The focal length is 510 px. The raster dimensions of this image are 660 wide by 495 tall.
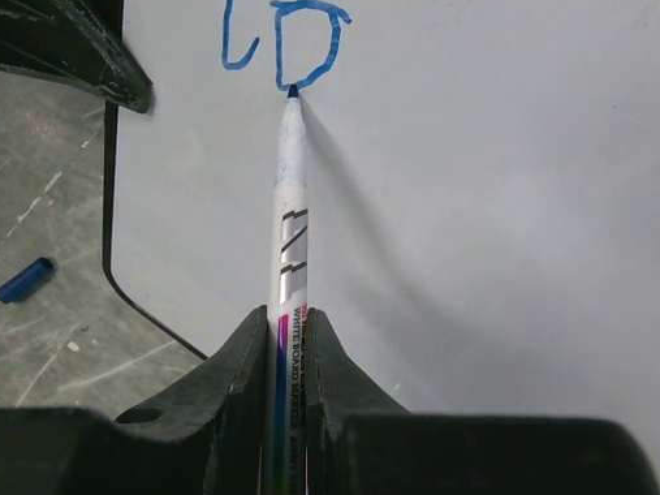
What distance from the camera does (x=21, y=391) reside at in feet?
1.096

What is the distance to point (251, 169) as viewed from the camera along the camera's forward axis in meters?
0.182

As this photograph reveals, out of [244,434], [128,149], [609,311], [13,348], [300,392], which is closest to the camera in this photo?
[244,434]

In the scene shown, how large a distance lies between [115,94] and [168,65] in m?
0.028

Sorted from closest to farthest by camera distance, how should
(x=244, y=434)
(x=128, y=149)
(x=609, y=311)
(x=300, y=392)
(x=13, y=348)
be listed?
1. (x=244, y=434)
2. (x=300, y=392)
3. (x=609, y=311)
4. (x=128, y=149)
5. (x=13, y=348)

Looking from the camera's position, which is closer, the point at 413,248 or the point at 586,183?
the point at 586,183

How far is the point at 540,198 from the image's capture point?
0.445 feet

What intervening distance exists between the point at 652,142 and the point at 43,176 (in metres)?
0.338

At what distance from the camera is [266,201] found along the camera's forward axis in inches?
7.42

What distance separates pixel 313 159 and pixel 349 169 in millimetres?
13

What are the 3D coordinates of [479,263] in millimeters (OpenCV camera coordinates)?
(46, 5, 159)

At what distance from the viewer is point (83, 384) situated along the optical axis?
331 mm

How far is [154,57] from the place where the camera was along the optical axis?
0.171m

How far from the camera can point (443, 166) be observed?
0.143 metres

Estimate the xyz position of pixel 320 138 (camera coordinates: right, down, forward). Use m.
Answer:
(-0.003, -0.033, 0.158)

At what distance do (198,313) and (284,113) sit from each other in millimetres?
148

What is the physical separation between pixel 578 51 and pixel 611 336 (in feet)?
0.280

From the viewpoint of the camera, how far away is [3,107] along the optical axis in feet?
1.079

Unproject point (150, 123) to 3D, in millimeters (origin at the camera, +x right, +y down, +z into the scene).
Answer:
(-69, -48, 193)

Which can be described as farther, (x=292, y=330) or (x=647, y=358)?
(x=647, y=358)

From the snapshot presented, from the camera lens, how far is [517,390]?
188 mm

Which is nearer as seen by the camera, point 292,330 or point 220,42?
point 292,330

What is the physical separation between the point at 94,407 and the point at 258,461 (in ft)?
0.886
